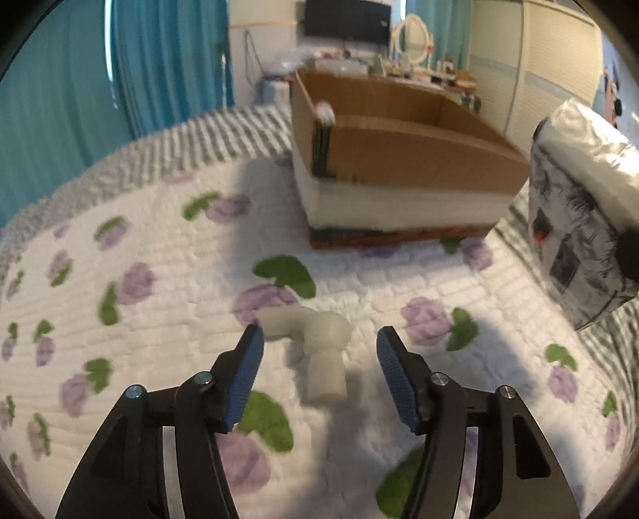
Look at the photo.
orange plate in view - no
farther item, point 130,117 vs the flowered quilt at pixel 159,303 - point 130,117
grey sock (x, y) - grey sock not visible
